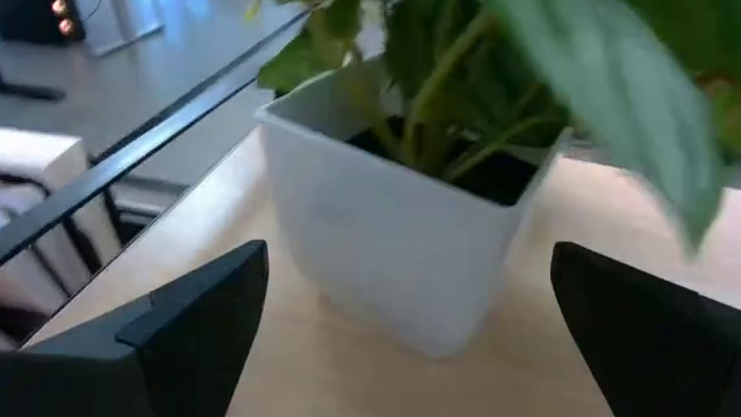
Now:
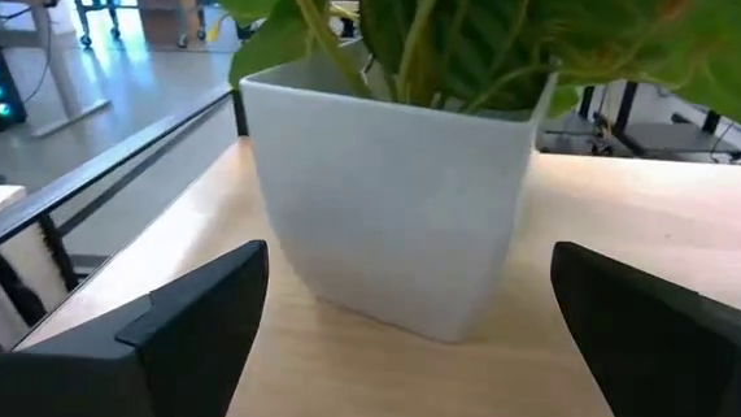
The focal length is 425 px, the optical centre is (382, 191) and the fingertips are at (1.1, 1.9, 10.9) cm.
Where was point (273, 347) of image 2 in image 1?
[275, 341]
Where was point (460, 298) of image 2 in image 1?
[447, 322]
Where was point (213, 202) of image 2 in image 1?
[242, 181]
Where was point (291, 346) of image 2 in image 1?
[292, 341]
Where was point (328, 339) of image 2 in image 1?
[326, 340]
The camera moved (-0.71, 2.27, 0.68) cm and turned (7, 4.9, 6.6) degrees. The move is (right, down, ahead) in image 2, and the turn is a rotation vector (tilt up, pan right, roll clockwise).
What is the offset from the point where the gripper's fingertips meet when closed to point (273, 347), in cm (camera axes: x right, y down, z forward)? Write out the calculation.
Same point in image 1: (275, 341)
Lens distortion: small
With the camera's turn undone = (275, 341) rotated by (-7, -4.9, -6.6) degrees = (251, 422)
Disparity in y = 422 - 347 = 75 px
Pixels from centre = 422 - 191 = 231 px
Depth = (focal length × move down - pixels from centre × move ahead) / disparity = (425 × 2.27 - 231 × 0.68) / 75 = (964.75 - 157.08) / 75 = 807.67 / 75 = 10.8 cm
Right of the camera = (x - centre x) × depth / focal length = (273 - 382) × 10.8 / 425 = -2.8 cm
Down from the camera = (y - centre y) × depth / focal length = (347 - 191) × 10.8 / 425 = 4.0 cm
From the fingertips = (right, down, depth) - fingertips = (-2.8, 4.0, 10.8) - (1.1, 1.9, 10.9) = (-3.9, 2.1, -0.1) cm
Between the fingers? no
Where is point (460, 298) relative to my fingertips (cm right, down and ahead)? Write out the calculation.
Same point in image 1: (447, 322)
Lens distortion: small
With the camera's turn undone = (447, 322) rotated by (-7, -4.9, -6.6) degrees = (430, 373)
Disparity in y = 373 - 298 = 75 px
Pixels from centre = 373 - 191 = 182 px
Depth = (focal length × move down - pixels from centre × move ahead) / disparity = (425 × 2.27 - 182 × 0.68) / 75 = (964.75 - 123.76) / 75 = 840.99 / 75 = 11.2 cm
Right of the camera = (x - centre x) × depth / focal length = (460 - 382) × 11.2 / 425 = 2.1 cm
Down from the camera = (y - centre y) × depth / focal length = (298 - 191) × 11.2 / 425 = 2.8 cm
From the fingertips = (right, down, depth) - fingertips = (2.1, 2.8, 11.2) - (1.1, 1.9, 10.9) = (1.0, 0.9, 0.3) cm
Between the fingers? maybe
